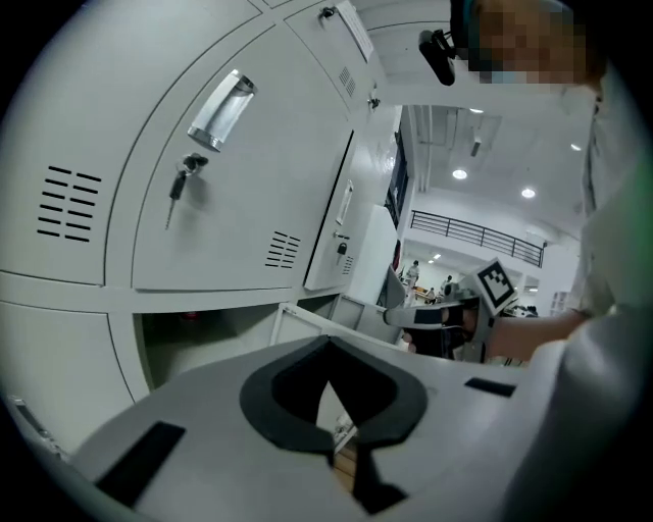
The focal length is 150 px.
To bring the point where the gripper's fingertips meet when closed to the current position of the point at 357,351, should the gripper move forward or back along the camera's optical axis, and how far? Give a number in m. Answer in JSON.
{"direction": "back", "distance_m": 0.028}

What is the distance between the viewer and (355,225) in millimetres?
464

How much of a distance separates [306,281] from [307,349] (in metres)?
0.263

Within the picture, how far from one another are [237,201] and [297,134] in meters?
0.145

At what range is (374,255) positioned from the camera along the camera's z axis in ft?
2.387

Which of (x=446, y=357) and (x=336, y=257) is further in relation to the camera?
(x=336, y=257)

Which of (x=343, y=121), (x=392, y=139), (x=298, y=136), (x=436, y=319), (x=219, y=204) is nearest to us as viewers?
(x=436, y=319)

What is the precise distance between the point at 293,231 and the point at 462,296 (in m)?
0.269

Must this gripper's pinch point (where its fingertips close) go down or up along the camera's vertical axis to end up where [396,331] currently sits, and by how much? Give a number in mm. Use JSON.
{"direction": "down", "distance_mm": 142}

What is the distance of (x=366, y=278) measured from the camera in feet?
2.379

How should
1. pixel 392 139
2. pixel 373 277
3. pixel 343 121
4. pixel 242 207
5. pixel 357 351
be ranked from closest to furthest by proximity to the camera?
pixel 357 351
pixel 242 207
pixel 343 121
pixel 392 139
pixel 373 277

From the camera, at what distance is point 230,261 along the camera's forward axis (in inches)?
7.46

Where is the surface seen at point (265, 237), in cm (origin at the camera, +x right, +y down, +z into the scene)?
(-9.3, -3.7, 22.5)

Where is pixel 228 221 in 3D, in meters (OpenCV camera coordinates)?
(-0.123, -0.050, 0.171)

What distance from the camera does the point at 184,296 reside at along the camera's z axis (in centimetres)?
14.6

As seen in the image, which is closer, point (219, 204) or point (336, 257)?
point (219, 204)

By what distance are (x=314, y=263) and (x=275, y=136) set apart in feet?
0.832

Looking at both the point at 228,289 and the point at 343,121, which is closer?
the point at 228,289

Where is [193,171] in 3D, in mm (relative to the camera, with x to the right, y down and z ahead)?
(-139, -94, 118)

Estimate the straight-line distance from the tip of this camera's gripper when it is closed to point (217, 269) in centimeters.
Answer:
17.0

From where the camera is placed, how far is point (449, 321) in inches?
5.33

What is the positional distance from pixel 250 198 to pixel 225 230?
5.4cm

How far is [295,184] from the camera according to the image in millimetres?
234

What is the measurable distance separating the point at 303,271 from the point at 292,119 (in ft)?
0.916

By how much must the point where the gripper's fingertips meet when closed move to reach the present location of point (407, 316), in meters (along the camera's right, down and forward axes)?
(0.075, 0.004, 0.032)

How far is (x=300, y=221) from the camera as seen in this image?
0.898 ft

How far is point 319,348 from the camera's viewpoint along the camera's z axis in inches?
3.58
